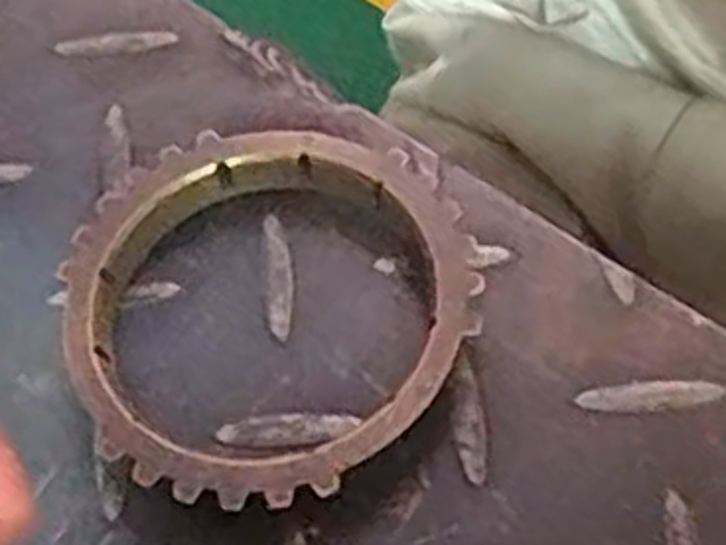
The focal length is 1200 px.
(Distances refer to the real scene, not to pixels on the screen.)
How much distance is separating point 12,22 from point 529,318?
0.395ft

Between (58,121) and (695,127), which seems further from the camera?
(695,127)

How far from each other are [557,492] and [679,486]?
0.058 ft

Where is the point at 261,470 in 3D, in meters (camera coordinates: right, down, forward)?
(-0.015, 0.029, 0.176)

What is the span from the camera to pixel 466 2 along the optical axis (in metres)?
0.500

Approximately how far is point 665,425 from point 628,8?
306 mm

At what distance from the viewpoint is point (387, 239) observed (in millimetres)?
205

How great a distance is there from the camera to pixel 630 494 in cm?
17.8

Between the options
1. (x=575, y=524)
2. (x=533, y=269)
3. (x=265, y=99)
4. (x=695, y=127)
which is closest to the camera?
(x=575, y=524)

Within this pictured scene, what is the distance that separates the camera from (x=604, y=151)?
1.368 feet

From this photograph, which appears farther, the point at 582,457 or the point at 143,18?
the point at 143,18

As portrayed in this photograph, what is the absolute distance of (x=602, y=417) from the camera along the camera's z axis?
0.607 ft

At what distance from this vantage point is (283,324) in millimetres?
199

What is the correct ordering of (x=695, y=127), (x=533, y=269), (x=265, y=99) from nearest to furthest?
1. (x=533, y=269)
2. (x=265, y=99)
3. (x=695, y=127)

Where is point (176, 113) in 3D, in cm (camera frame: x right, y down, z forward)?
(-3.5, -3.0, 22.3)

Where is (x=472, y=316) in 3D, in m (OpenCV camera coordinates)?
(0.017, 0.007, 0.186)

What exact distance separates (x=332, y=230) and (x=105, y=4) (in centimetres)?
7.2

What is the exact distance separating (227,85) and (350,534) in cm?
9.0

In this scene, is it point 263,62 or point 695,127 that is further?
point 695,127

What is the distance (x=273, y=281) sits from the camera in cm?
20.3

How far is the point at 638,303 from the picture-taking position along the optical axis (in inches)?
7.66

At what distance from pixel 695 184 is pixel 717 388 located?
0.228m

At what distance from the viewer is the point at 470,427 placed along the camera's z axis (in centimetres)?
18.6
